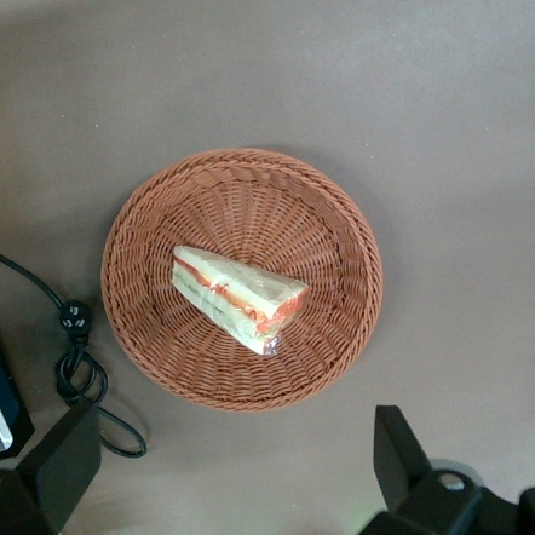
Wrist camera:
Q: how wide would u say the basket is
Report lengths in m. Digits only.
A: 0.293
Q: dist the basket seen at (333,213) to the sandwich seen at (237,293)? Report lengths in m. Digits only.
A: 0.130
